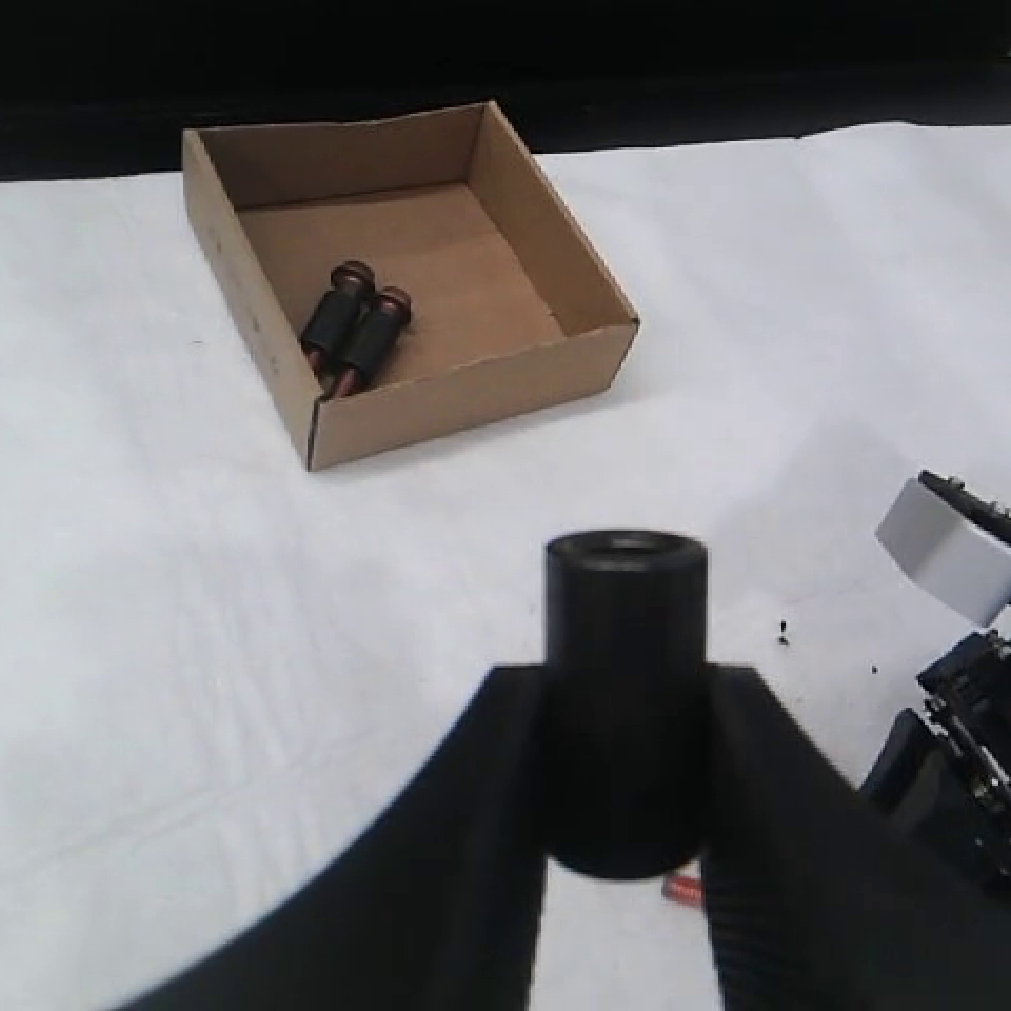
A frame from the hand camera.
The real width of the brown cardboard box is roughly 15.4 centimeters.
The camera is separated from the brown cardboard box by 52.5 centimeters.
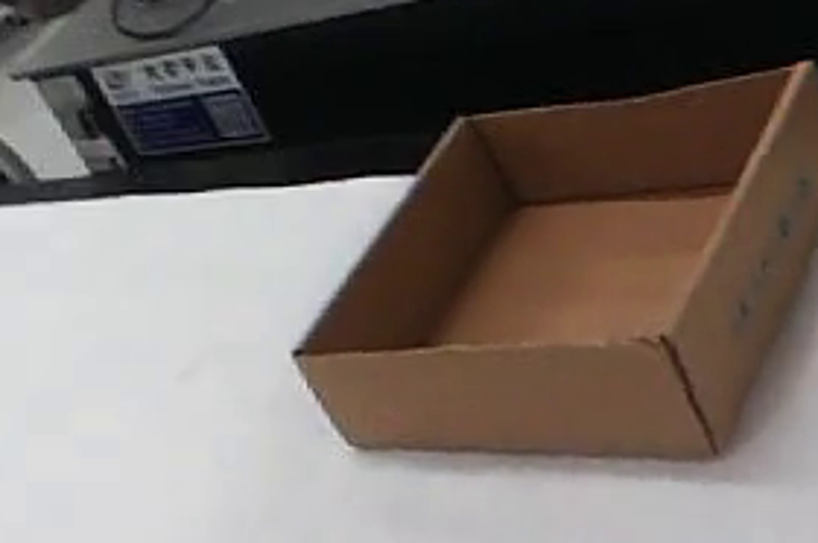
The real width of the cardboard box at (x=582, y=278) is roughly 17.8 centimeters.
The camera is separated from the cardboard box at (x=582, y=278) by 55.5 centimeters.
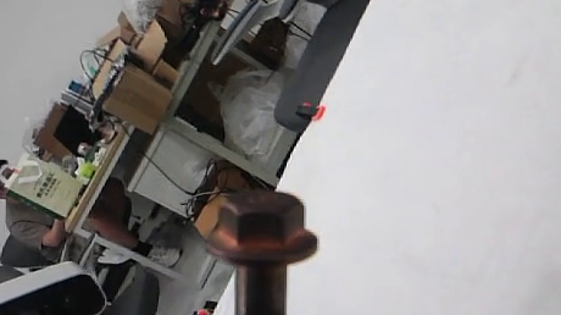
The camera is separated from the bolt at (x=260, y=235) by 9.4 centimeters.
